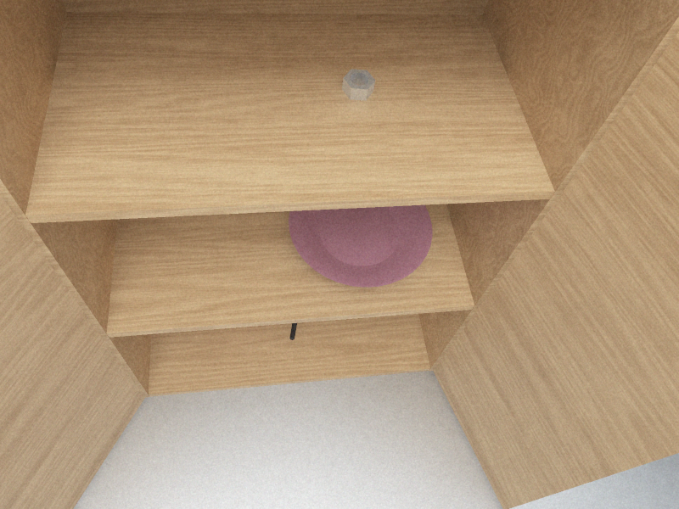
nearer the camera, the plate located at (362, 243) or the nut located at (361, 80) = nut
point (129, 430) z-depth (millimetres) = 766
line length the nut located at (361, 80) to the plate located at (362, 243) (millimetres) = 230
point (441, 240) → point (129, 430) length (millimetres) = 508
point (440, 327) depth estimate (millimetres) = 788
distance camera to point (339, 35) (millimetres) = 546
